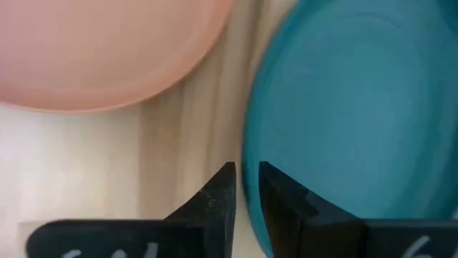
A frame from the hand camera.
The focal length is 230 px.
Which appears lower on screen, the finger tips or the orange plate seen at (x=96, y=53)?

The finger tips are lower in the picture.

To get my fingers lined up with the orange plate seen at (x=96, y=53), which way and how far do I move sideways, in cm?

9.0 centimetres to the left to line up with the orange plate seen at (x=96, y=53).

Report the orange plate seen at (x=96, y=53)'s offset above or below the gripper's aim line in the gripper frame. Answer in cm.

The gripper's vertical error to the orange plate seen at (x=96, y=53), expressed in its own frame, is 5.0 centimetres up.

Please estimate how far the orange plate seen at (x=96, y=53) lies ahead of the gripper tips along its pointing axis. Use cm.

Around 5.0 centimetres forward.

